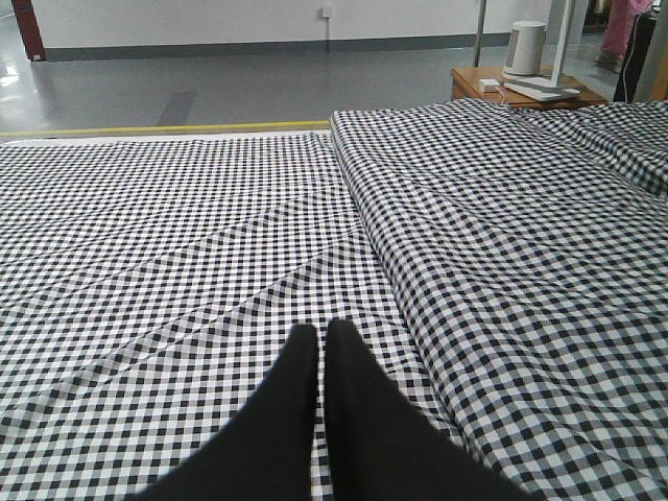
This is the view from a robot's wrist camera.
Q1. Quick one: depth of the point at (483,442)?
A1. 529 millimeters.

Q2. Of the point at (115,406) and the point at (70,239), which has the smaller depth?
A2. The point at (115,406).

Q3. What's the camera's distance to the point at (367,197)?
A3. 1011 millimeters.

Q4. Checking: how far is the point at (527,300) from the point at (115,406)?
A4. 546 millimeters.

